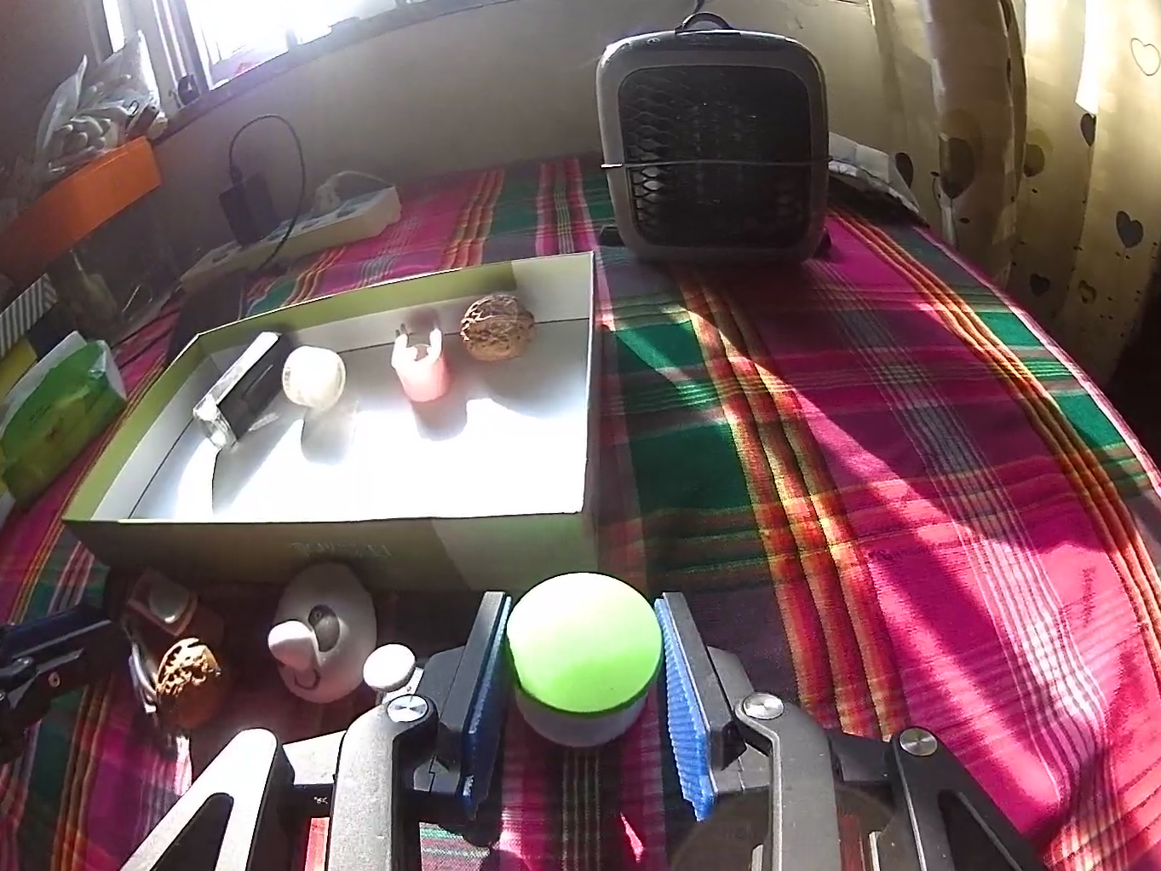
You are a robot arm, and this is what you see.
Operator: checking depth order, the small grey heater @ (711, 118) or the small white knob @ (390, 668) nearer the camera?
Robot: The small white knob.
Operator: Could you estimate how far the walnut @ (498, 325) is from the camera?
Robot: 21.2 centimetres.
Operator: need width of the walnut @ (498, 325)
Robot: 3.2 centimetres.
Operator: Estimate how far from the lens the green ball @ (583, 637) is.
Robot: 10.7 centimetres.
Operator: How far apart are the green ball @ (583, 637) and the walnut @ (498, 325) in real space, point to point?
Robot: 14.6 centimetres.
